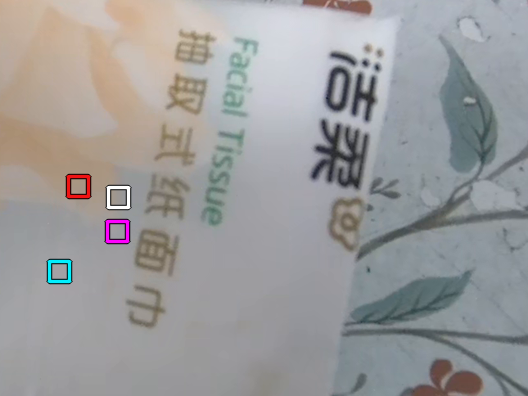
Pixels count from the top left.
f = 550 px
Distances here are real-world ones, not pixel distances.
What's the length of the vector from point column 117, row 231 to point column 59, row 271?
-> 1 centimeter
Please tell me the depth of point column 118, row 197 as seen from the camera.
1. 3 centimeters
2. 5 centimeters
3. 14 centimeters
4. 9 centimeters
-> 4. 9 centimeters
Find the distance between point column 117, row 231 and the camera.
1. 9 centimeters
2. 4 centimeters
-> 1. 9 centimeters
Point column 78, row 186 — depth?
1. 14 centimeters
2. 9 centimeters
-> 2. 9 centimeters
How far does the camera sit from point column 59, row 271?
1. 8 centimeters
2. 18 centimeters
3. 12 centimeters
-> 1. 8 centimeters
